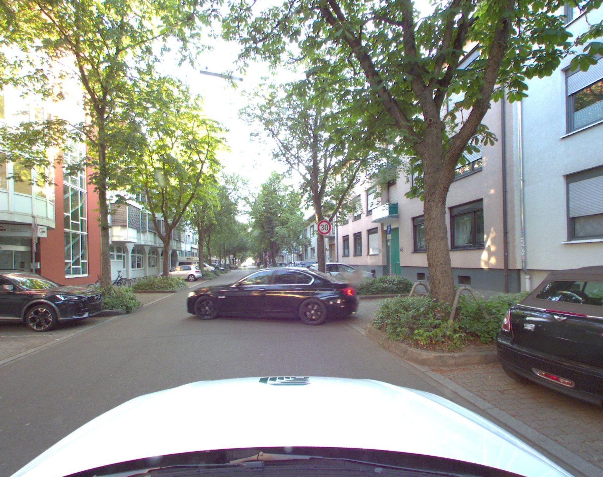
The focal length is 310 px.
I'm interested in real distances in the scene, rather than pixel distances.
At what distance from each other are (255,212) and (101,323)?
25.9m

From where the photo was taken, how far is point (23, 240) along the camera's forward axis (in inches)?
591

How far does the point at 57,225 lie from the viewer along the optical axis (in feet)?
54.8

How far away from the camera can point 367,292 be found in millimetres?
12493

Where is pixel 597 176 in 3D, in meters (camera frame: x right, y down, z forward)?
(7.69, -1.57, 8.74)

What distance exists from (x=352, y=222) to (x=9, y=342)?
79.5 feet

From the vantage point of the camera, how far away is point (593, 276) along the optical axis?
3266 mm

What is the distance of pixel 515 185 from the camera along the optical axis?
11052mm

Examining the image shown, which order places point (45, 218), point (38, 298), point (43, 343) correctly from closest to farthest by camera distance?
point (43, 343) < point (38, 298) < point (45, 218)

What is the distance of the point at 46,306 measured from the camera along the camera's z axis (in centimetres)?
704

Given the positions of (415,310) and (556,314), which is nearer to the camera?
(556,314)

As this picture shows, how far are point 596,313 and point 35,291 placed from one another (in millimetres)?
10333

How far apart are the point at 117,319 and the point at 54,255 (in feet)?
37.6

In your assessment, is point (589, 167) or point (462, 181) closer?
point (589, 167)

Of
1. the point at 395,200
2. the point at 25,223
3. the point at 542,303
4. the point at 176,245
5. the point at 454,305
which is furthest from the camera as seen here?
the point at 176,245

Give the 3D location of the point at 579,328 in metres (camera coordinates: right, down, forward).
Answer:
(2.53, 0.83, 2.95)

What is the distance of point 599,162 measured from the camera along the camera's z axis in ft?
28.3

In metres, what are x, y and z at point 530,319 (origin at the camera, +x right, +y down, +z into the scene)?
(2.45, 0.87, 3.44)

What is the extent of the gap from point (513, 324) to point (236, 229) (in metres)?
41.4

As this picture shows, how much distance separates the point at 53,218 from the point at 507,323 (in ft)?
60.9

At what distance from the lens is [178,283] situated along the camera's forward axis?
57.9 ft

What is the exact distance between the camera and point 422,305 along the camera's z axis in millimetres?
5780
